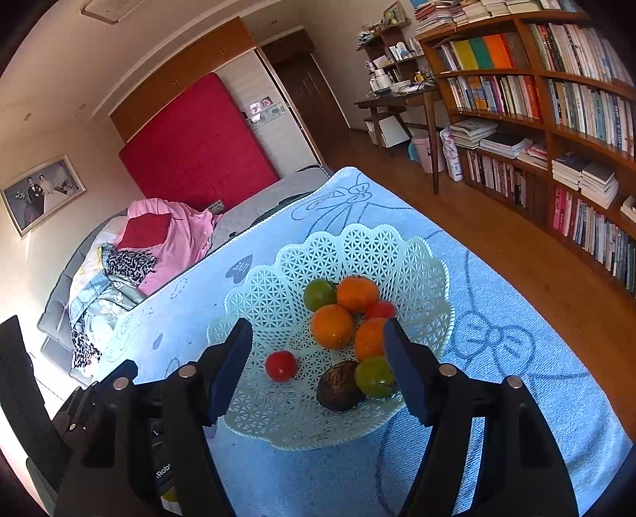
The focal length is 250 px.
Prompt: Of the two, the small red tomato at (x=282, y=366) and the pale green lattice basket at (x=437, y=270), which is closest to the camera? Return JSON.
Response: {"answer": "pale green lattice basket"}

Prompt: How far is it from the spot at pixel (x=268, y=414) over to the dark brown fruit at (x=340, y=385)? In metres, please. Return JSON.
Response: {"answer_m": 0.060}

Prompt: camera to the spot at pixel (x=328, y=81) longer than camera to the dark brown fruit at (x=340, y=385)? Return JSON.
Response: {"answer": true}

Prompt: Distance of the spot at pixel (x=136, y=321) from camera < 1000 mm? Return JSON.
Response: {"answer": true}

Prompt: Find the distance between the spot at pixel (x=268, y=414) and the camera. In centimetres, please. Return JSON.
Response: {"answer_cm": 15.4}

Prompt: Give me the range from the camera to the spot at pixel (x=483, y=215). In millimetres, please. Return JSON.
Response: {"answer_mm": 1194}

